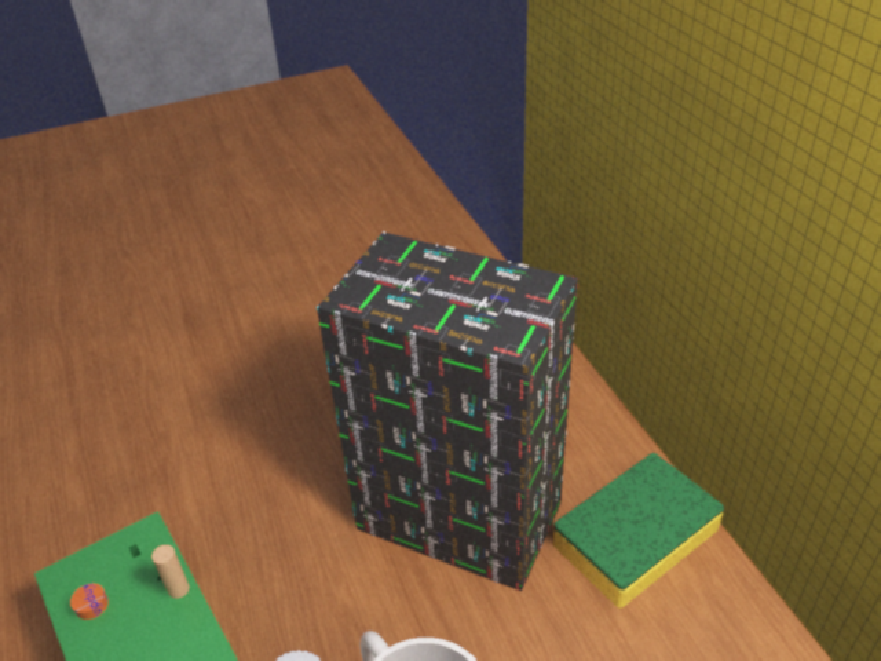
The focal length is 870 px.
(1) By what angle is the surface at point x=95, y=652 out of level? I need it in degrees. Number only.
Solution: 0
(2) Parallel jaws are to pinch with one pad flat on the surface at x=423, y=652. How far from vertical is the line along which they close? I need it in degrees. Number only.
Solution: 90
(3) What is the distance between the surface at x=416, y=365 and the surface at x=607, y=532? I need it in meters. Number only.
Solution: 0.223
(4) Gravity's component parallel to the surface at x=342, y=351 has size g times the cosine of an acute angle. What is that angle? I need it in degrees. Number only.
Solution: 0
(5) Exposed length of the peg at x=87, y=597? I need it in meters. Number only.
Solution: 0.010
